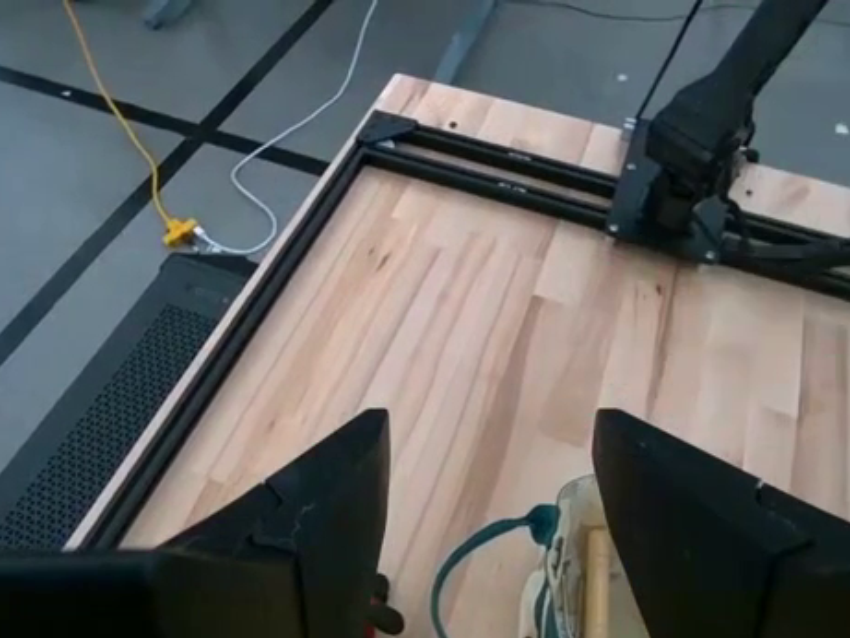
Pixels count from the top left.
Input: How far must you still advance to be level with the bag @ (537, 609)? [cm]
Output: 19.4cm
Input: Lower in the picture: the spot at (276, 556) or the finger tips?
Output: the spot at (276, 556)
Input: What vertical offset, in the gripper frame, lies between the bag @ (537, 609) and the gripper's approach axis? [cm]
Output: down by 23.0cm
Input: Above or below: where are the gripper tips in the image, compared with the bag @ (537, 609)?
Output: above
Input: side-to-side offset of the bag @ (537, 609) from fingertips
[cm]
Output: right by 4.9cm
